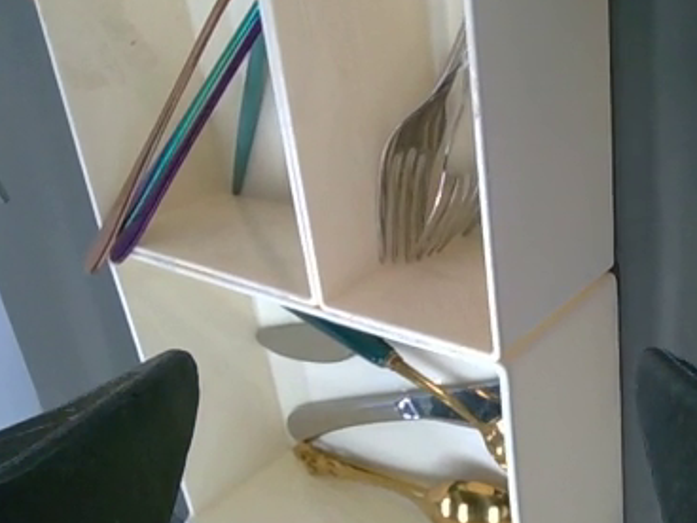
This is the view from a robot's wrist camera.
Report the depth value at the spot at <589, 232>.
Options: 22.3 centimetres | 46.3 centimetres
22.3 centimetres
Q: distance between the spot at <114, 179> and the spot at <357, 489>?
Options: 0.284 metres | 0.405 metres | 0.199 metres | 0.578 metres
0.199 metres
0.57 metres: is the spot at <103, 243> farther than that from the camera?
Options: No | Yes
No
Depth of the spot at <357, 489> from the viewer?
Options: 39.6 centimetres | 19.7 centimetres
39.6 centimetres
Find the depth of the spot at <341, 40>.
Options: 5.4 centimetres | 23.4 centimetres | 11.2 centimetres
23.4 centimetres
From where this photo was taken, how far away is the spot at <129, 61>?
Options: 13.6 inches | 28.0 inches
13.6 inches
